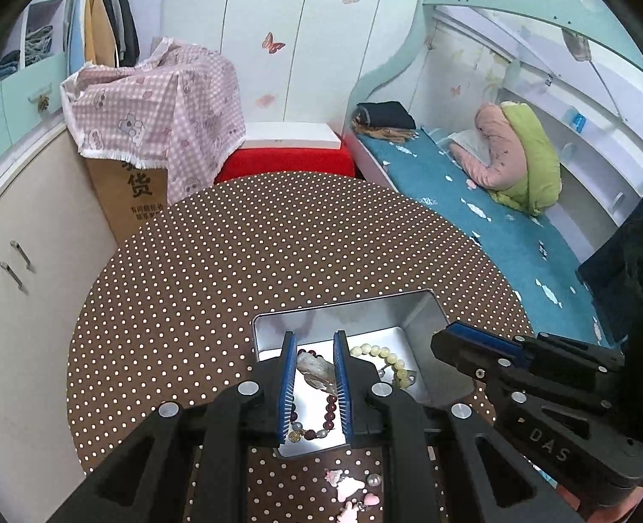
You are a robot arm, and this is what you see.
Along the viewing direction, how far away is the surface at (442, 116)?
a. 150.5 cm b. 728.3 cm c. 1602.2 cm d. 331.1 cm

a. 150.5 cm

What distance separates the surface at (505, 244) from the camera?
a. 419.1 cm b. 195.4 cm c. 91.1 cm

c. 91.1 cm

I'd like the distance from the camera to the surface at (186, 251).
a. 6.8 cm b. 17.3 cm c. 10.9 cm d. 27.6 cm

d. 27.6 cm

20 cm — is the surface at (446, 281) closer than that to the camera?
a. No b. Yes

a. No

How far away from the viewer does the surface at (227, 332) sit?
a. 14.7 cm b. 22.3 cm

b. 22.3 cm

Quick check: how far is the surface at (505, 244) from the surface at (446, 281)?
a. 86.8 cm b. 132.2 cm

a. 86.8 cm

